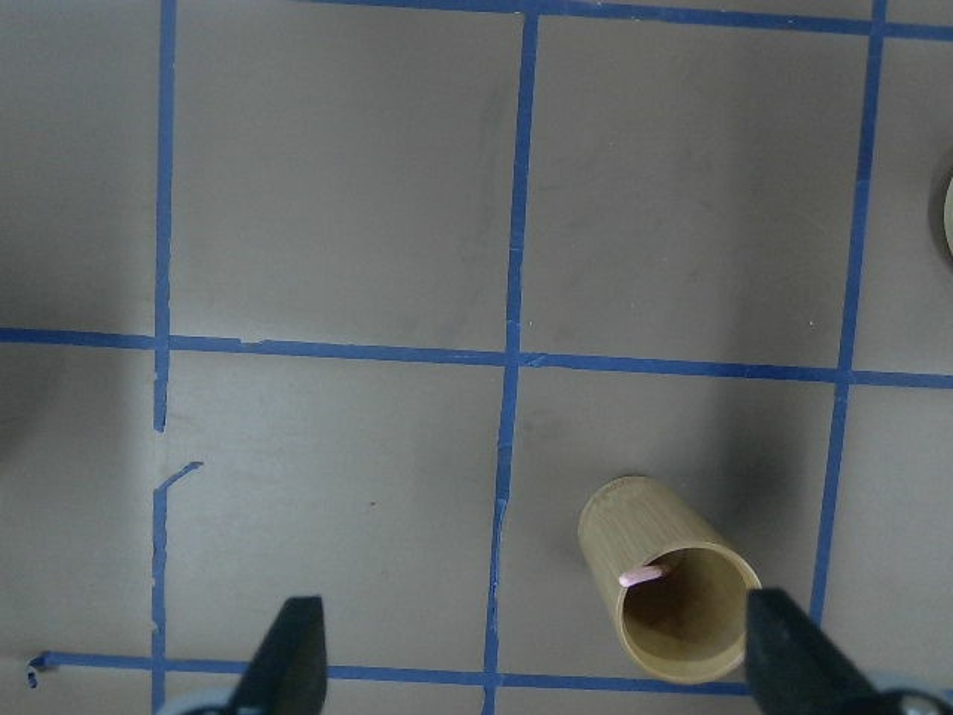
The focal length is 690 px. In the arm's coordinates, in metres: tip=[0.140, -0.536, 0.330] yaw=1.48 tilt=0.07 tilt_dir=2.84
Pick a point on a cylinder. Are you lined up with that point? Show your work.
Cylinder: at (670, 598)
Spot straight below the gripper: (491, 420)
Error right in the image ≈ 0.118 m
Error up in the image ≈ -0.120 m
Image right, in the arm's axes = (cos(yaw), sin(yaw)) = (cos(1.48), sin(1.48)) = (0.091, 0.996)
Image up, in the arm's axes = (-sin(yaw), cos(yaw)) = (-0.996, 0.091)
Move = error right · image right + error up · image up = 0.118 · (0.091, 0.996) + (-0.120) · (-0.996, 0.091) = (0.130, 0.107) m
New position = tip + move = (0.140, -0.536) + (0.130, 0.107) = (0.270, -0.429) m
Distance to move = √(0.130² + 0.107²) = 0.168 m
Lined up (within 0.02 m)? 0.168 ≥ 0.02, so no
